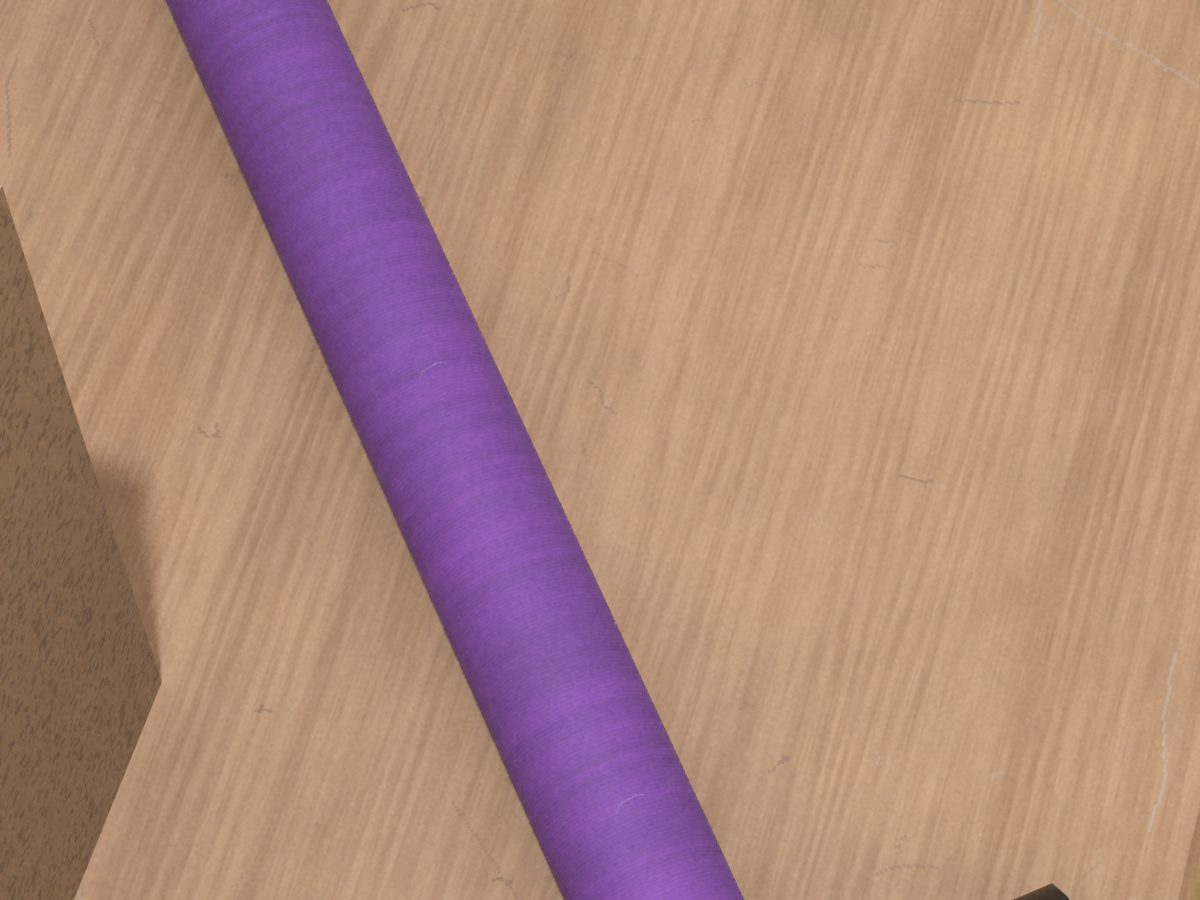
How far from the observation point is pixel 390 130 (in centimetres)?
59.6

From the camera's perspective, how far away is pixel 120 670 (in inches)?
20.74

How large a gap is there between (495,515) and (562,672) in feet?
0.091

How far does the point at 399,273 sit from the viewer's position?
0.557 m

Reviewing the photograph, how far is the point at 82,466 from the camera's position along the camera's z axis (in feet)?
1.544

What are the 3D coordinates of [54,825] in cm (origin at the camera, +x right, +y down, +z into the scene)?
(-8.0, 5.5, 51.6)

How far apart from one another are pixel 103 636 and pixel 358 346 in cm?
7.1

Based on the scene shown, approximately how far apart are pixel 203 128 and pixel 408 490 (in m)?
0.086

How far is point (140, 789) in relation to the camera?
0.549 metres

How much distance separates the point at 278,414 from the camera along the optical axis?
1.886 feet

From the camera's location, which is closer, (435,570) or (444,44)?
(435,570)

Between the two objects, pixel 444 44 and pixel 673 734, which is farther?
pixel 444 44

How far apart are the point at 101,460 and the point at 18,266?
0.518 ft

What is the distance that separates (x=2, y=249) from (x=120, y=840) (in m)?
0.162

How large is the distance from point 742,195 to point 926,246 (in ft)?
0.105

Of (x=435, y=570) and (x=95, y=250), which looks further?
(x=95, y=250)

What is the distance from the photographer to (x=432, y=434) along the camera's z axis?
0.546 meters

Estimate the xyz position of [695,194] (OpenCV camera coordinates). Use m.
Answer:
(0.016, -0.043, 0.591)

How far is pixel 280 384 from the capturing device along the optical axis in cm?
57.7

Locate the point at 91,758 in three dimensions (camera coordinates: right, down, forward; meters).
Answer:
(-0.076, 0.046, 0.526)

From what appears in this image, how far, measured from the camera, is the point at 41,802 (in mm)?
504
